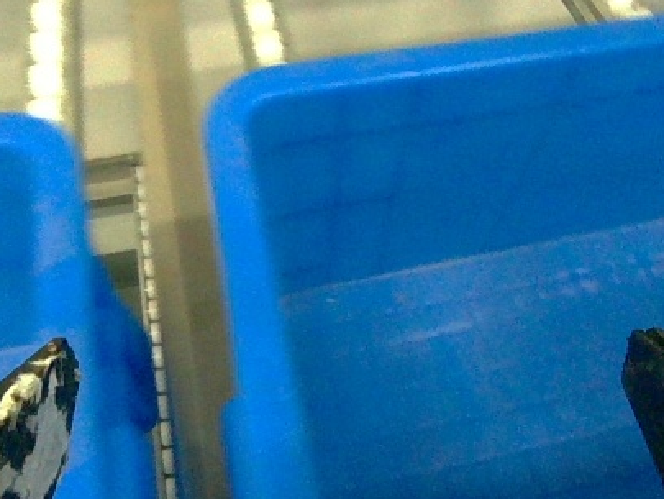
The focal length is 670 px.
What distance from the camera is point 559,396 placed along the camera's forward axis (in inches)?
13.95

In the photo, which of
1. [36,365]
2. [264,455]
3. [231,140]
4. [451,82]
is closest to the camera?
[36,365]

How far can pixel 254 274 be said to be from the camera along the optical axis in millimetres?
192

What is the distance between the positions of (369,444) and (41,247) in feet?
0.65

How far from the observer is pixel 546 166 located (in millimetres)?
321

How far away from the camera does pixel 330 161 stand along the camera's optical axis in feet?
0.89

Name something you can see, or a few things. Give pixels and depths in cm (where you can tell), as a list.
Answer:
- blue box [499,128]: 28.1 cm
- metal rail [163,212]

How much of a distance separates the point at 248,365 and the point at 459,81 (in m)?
0.14

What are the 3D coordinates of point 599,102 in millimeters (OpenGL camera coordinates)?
(113, 62, -285)

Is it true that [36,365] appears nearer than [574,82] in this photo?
Yes

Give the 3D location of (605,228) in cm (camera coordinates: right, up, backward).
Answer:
(16.2, 1.2, -40.4)

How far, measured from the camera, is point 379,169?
28.5 cm

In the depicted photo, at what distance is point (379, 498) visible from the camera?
323 mm

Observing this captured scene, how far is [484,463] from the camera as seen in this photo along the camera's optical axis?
33.5cm

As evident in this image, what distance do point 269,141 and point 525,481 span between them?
0.21 m

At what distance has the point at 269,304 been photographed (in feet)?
0.61

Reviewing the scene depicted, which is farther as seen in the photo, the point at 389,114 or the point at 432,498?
the point at 432,498

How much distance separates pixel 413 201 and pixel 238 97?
0.12 metres
